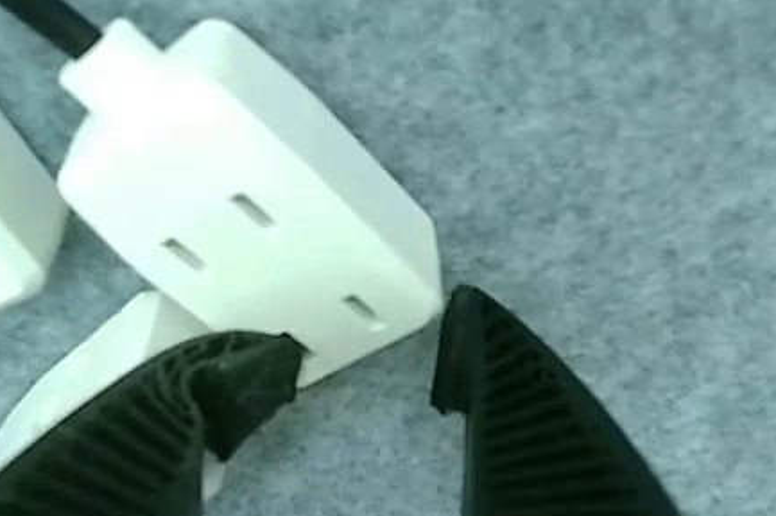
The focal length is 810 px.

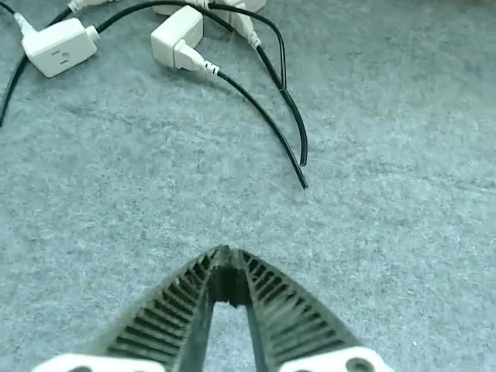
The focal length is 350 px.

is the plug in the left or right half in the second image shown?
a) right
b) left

b) left

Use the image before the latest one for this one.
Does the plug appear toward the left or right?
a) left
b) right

a) left

